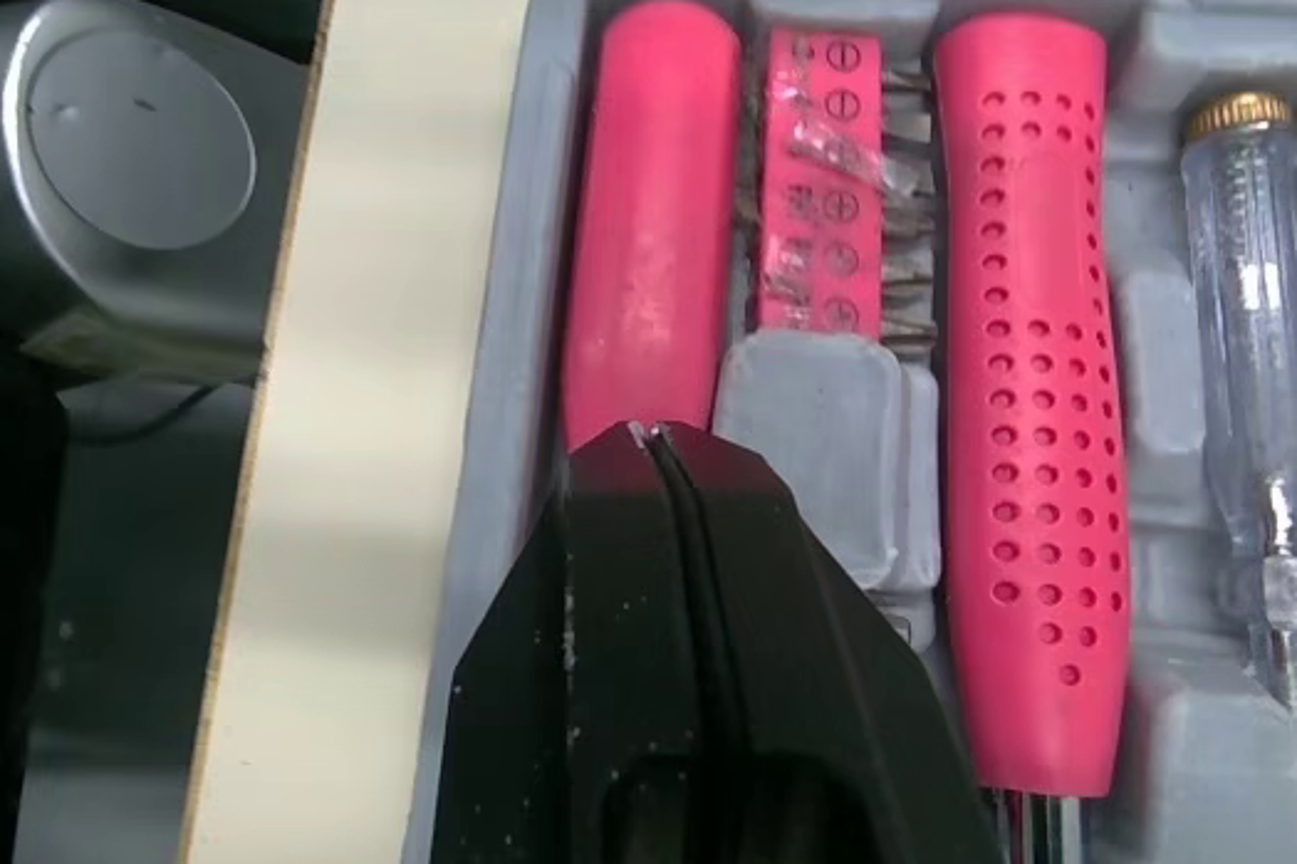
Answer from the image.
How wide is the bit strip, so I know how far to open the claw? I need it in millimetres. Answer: About 16 millimetres across.
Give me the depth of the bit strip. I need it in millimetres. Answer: I'd estimate 125 millimetres.
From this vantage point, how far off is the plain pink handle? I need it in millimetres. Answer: 123 millimetres or so.
